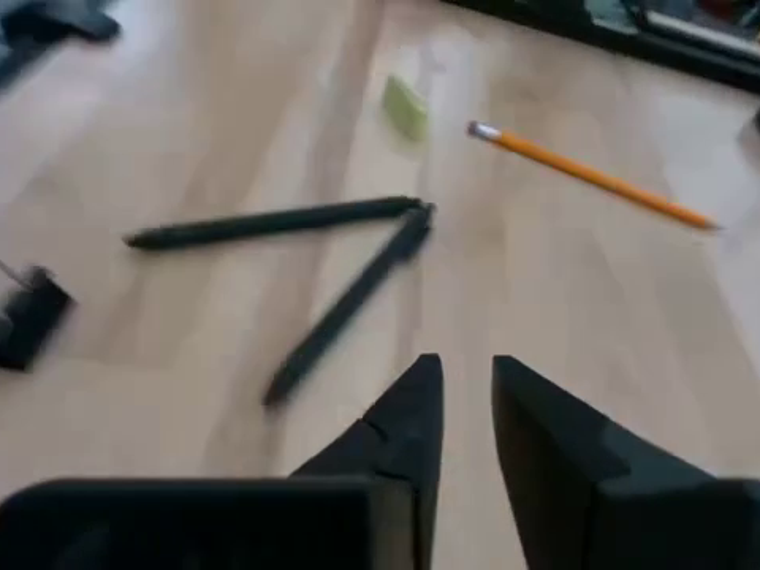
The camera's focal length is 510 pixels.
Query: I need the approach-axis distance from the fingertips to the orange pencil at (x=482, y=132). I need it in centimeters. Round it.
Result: 28 centimeters
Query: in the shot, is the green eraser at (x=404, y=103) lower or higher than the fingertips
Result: Higher
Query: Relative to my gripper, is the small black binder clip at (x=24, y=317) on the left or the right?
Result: Left
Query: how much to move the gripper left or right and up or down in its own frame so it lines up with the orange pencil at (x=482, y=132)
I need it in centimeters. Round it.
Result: Right 3 centimeters, up 3 centimeters
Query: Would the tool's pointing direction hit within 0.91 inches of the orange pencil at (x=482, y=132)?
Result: No
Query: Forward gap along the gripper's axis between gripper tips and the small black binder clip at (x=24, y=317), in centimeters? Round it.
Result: 6 centimeters
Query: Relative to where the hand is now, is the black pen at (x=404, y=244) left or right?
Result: Left
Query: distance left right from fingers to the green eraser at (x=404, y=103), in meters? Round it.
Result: Left 0.02 meters
